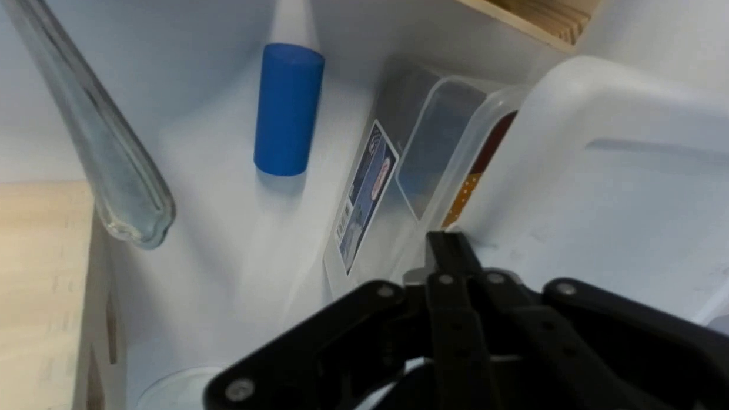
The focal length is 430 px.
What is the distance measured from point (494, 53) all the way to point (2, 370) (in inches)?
11.12

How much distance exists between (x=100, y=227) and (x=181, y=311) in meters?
0.104

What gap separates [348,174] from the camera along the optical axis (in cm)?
28.9

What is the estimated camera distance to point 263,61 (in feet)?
0.699

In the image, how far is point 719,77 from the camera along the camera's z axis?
38.3 cm

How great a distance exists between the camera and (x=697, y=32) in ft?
1.101

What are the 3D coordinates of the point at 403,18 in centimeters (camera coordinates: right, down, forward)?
(2.2, -10.3, 23.8)

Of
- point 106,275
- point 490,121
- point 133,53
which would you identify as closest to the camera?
point 490,121

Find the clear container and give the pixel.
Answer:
[427, 153]

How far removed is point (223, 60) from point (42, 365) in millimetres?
149

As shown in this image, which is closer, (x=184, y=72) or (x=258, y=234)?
(x=184, y=72)

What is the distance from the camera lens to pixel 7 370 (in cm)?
13.6

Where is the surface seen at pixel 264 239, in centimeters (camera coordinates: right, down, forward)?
(-6.8, 2.4, 29.5)

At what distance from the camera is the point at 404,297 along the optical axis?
0.120 metres

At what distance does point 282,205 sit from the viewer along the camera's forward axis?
0.284 metres

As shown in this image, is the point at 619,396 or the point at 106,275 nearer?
the point at 619,396

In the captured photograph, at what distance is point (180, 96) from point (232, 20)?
46 millimetres

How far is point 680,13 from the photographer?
0.317 m
